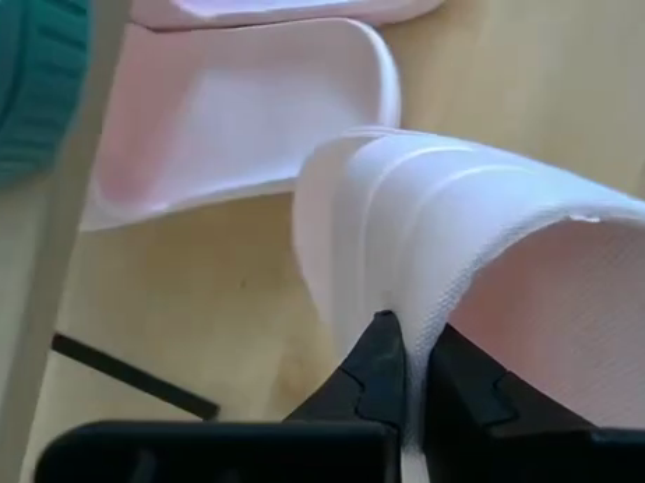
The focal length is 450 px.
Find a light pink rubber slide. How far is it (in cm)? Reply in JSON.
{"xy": [231, 98], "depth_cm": 24.1}
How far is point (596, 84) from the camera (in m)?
0.21
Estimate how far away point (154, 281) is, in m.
0.26
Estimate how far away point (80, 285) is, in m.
0.27
